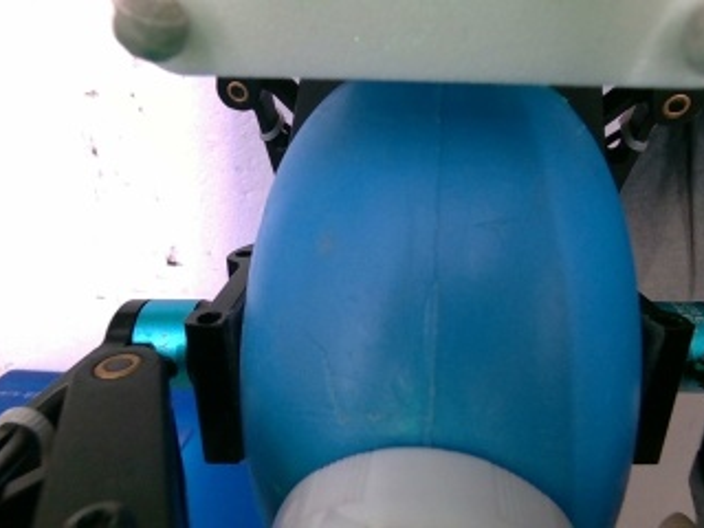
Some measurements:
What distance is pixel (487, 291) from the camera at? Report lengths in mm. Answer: Roughly 62 millimeters from the viewpoint.
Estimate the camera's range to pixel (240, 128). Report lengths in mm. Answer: 266 millimeters, roughly.
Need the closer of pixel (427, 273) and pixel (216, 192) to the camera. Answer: That's pixel (427, 273).
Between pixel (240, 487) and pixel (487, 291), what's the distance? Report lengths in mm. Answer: That's roughly 222 millimeters.
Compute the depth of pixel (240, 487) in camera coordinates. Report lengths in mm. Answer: I'd estimate 241 millimeters.
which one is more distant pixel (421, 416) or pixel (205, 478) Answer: Pixel (205, 478) lies farther out.
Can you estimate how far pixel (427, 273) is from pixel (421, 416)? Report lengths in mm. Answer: About 19 millimeters, straight-line.
